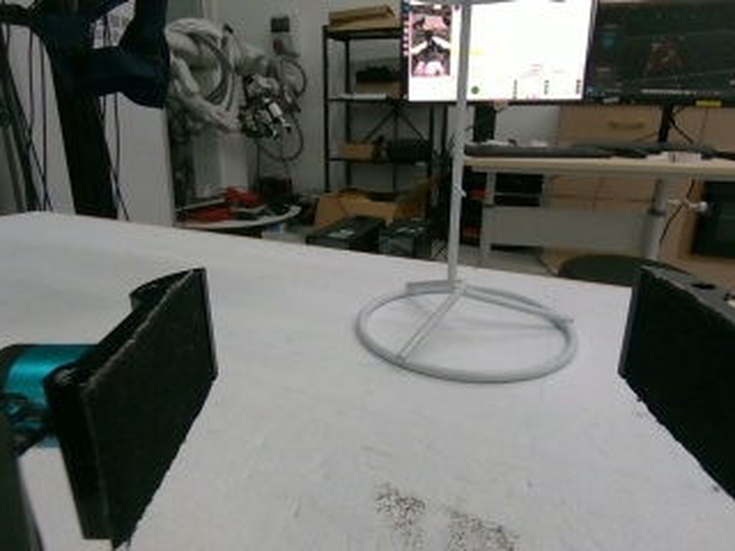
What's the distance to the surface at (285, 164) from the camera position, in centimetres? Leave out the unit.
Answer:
351
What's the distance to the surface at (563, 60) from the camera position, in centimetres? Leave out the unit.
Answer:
162
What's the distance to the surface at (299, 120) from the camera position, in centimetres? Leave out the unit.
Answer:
339
